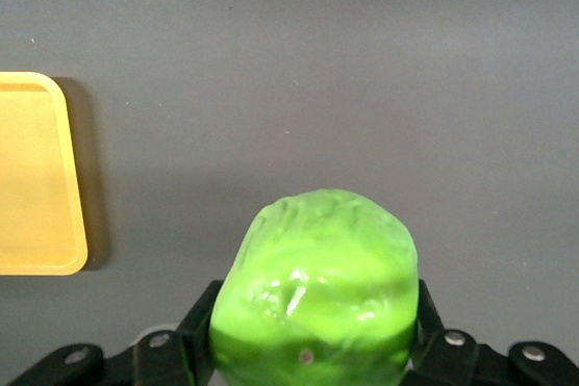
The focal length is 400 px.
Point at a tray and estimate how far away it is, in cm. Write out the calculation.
Position in the image: (36, 169)
Edge pixels: (45, 75), (45, 275)
Size in the image = 275 − 75 = 200 px
Physical size ≈ 26.7 cm
Depth = focal length × physical size ÷ size in the image = 400 × 26.7 ÷ 200 = 53.4 cm
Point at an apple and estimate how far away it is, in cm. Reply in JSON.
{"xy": [318, 294], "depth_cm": 11.0}
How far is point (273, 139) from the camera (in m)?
0.517
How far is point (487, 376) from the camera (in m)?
0.103
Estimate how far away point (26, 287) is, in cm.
56.9
